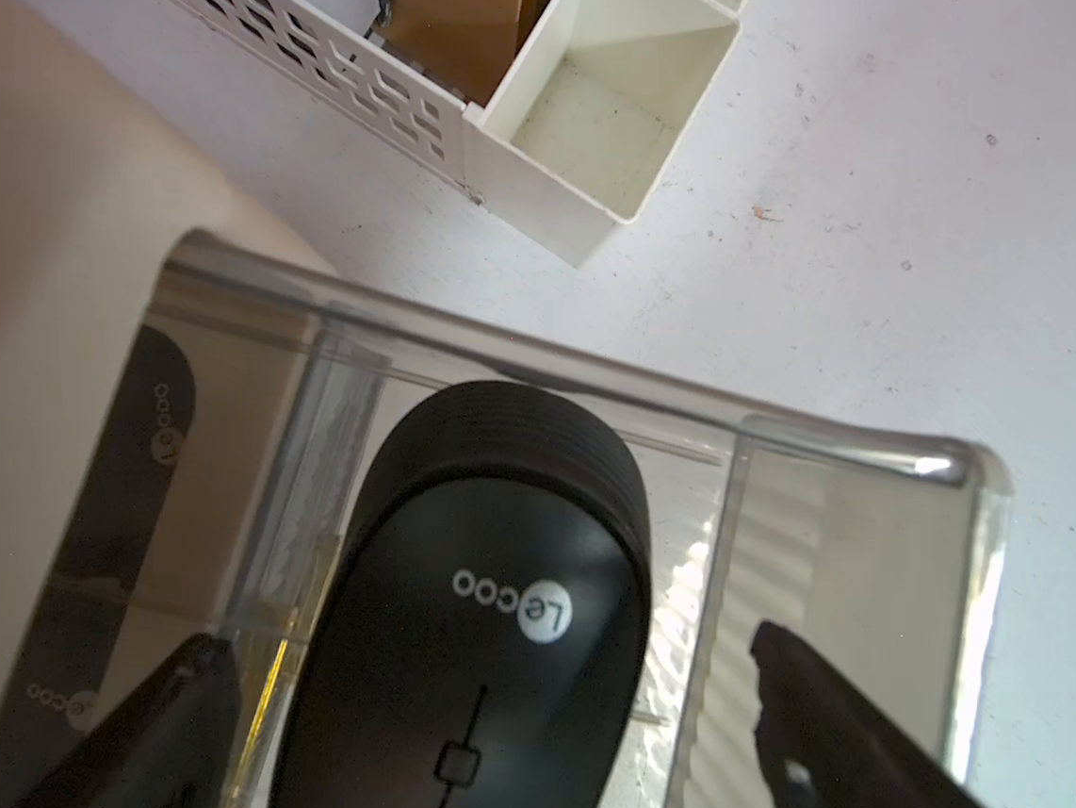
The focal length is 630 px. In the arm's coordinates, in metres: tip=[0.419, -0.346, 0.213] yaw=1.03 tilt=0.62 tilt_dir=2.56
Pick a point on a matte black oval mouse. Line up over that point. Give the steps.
Matte black oval mouse: pixel (461, 745)
Where the gripper would land: (473, 499)
Offset right in the picture ≈ -0.004 m
Offset up in the picture ≈ -0.011 m
Picture right, in the arm's axes = (cos(yaw), sin(yaw)) = (cos(1.03), sin(1.03)) = (0.515, 0.857)
Picture up, in the arm's axes = (-sin(yaw), cos(yaw)) = (-0.857, 0.515)
Move = offset right * picture right + offset up * picture up = -0.004 * (0.515, 0.857) + (-0.011) * (-0.857, 0.515) = (0.007, -0.009) m
Target = tip + move = (0.419, -0.346) + (0.007, -0.009) = (0.426, -0.355) m
Distance to move = sqrt(0.007^2 + (-0.009)^2) = 0.011 m
Lined up before the move (within 0.02 m)? 0.011 < 0.02, so yes
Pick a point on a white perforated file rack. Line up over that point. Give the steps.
White perforated file rack: pixel (264, 3)
Where the gripper would land: (473, 499)
Offset right in the picture ≈ -0.083 m
Offset up in the picture ≈ 0.187 m
Picture right, in the arm's axes = (cos(yaw), sin(yaw)) = (cos(1.03), sin(1.03)) = (0.515, 0.857)
Picture up, in the arm's axes = (-sin(yaw), cos(yaw)) = (-0.857, 0.515)
Move = offset right * picture right + offset up * picture up = -0.083 * (0.515, 0.857) + 0.187 * (-0.857, 0.515) = (-0.203, 0.025) m
Target = tip + move = (0.419, -0.346) + (-0.203, 0.025) = (0.216, -0.321) m
Distance to move = sqrt((-0.203)^2 + 0.025^2) = 0.205 m
Lined up before the move (within 0.02 m)? 0.205 >= 0.02, so no
